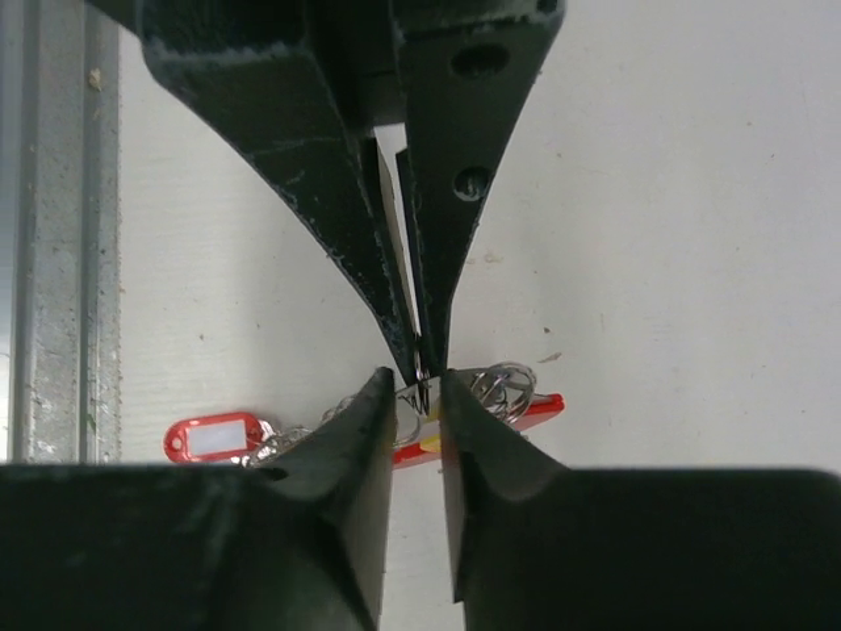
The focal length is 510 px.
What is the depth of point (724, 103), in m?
0.346
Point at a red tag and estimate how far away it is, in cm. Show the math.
Position in the image: (224, 437)
Opposite edges: (163, 445), (263, 432)
Span in the image = sqrt((263 - 163)^2 + (445 - 432)^2) = 101 px
True span ≈ 4.8 cm
Distance = focal length * true span / span in the image = 510 * 4.8 / 101 = 24.2 cm
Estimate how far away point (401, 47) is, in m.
0.063
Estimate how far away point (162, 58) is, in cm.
6.2
